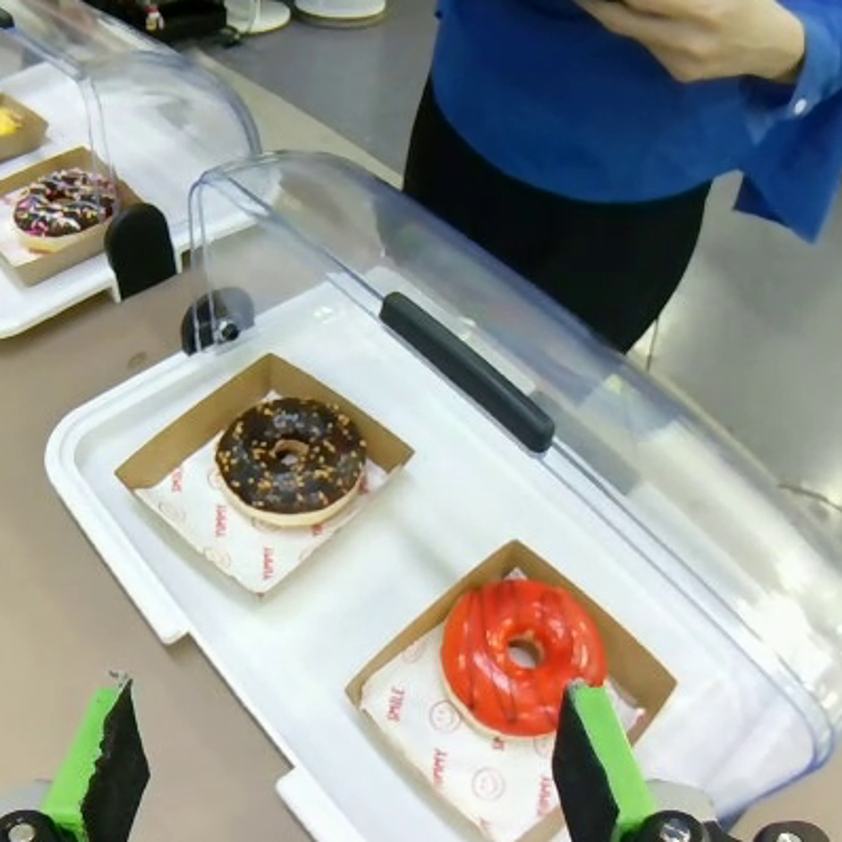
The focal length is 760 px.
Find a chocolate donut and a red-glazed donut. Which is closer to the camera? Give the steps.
Chocolate donut: pixel (293, 455), depth ≈ 47.8 cm
Red-glazed donut: pixel (508, 697), depth ≈ 38.6 cm
Comparison: 38.6 < 47.8
Closer: red-glazed donut
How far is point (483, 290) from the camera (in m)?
0.351
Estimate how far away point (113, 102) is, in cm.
51.1
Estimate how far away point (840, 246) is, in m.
2.239
